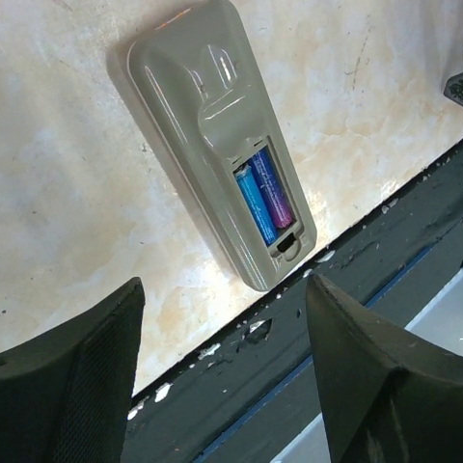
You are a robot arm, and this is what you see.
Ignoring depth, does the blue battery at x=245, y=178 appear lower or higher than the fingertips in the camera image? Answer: higher
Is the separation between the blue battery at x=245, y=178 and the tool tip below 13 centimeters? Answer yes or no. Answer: yes
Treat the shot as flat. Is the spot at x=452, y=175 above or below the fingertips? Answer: above
